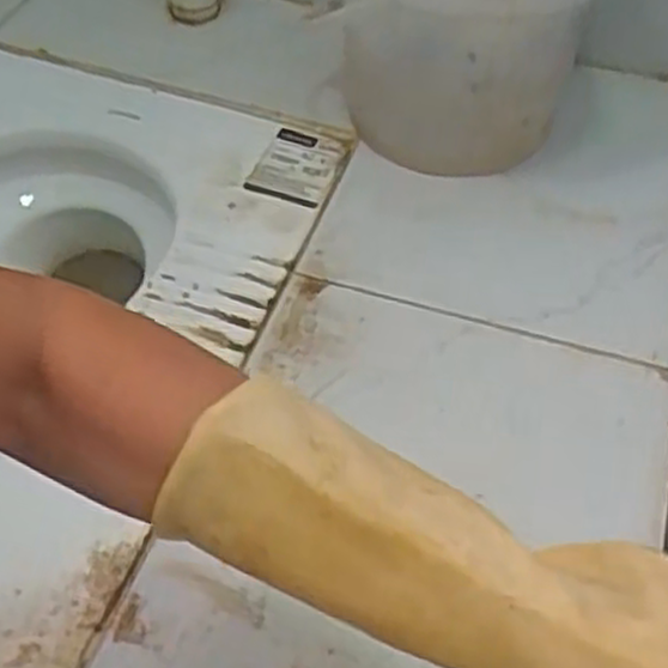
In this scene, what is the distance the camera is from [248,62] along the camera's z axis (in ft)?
3.507

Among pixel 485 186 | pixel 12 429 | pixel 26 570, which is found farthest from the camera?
pixel 485 186

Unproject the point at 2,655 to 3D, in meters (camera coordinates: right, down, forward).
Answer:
(-0.204, 0.198, 0.572)

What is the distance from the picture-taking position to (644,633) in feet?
0.981

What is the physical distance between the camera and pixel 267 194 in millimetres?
866

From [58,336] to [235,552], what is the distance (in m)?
0.104

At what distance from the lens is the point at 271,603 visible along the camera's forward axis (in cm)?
59.0

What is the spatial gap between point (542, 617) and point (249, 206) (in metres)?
0.608

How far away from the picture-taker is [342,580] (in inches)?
12.94

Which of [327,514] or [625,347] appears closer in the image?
[327,514]

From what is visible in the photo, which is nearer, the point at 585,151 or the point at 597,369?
the point at 597,369

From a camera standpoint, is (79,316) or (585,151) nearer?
(79,316)

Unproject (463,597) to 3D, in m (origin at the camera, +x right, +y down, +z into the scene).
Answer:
(0.044, 0.089, 0.315)

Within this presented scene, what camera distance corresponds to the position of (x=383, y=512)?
32.5 centimetres

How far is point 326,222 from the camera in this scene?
0.836 meters

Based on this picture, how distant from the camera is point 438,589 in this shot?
0.317 metres

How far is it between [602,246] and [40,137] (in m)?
0.578

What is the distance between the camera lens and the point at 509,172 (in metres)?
0.897

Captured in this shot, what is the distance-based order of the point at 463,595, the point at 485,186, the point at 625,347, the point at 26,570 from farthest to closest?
the point at 485,186
the point at 625,347
the point at 26,570
the point at 463,595

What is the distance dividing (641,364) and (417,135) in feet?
1.030

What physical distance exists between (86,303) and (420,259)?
1.478 feet

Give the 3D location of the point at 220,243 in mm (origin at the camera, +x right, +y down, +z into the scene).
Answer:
(-100, -80, 815)

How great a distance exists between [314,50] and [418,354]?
453mm
